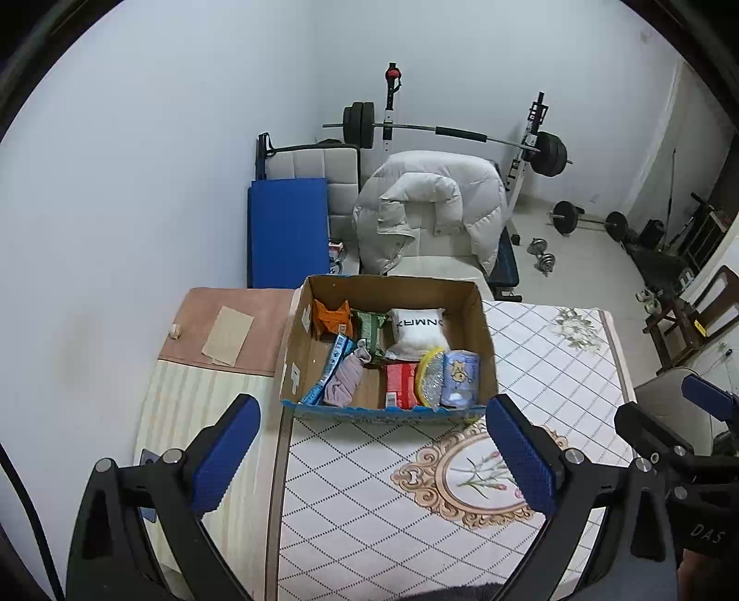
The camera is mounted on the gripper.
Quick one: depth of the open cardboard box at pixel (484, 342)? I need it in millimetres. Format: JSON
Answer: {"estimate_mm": 473}
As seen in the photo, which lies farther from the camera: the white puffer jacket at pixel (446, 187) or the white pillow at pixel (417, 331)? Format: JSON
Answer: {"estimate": "white puffer jacket"}
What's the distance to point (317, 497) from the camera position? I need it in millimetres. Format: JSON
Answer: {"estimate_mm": 403}
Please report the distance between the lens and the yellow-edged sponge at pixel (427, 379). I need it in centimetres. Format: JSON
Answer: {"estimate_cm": 47.2}
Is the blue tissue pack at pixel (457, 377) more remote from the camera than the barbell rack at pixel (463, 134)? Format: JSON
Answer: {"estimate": false}
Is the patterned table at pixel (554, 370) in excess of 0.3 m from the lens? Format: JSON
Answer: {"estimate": true}
